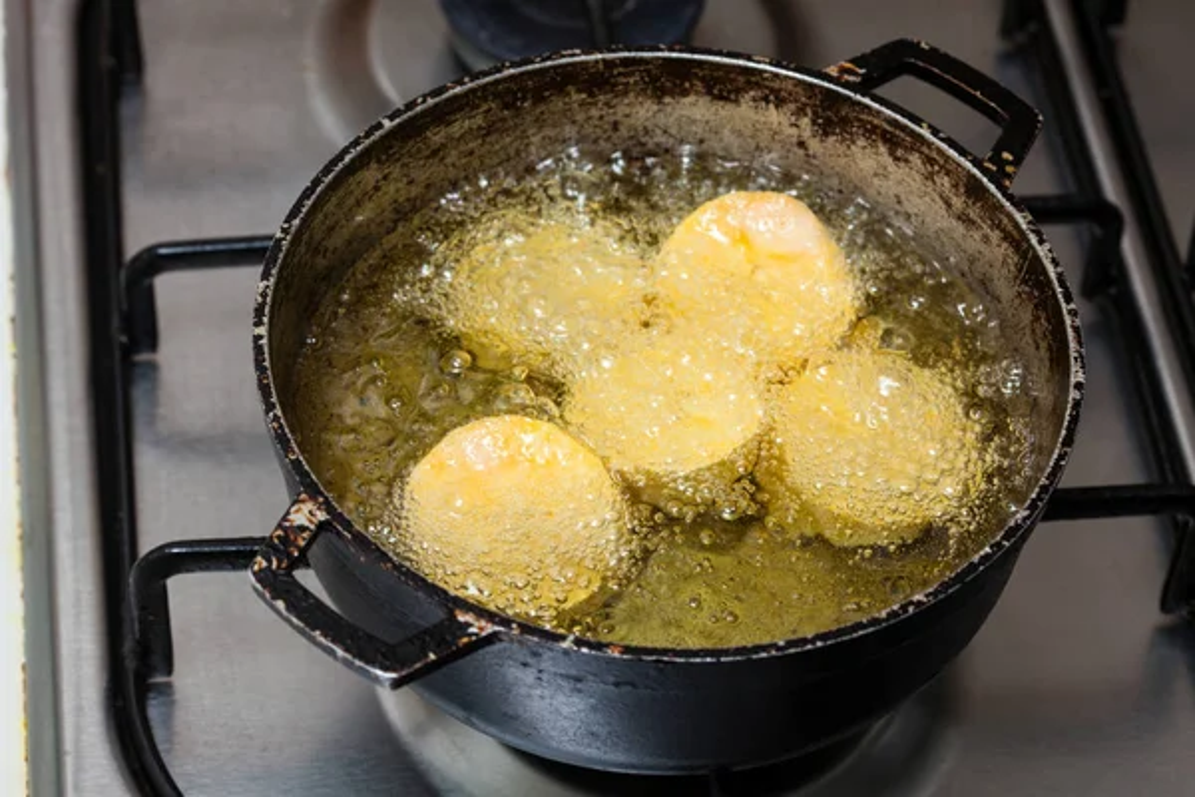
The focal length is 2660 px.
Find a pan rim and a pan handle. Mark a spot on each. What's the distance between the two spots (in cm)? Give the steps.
Pan rim: at (648, 650), depth ~ 71.2 cm
Pan handle: at (339, 628), depth ~ 71.7 cm
Offset in the image plane ~ 8.3 cm
Depth offset = 71.7 - 71.2 = 0.5 cm
Straight-line distance = sqrt(offset in the image plane**2 + depth offset**2) = sqrt(8.3**2 + 0.5**2) = 8.3 cm
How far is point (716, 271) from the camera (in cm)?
84.9
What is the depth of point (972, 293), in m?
0.868
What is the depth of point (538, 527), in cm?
78.3
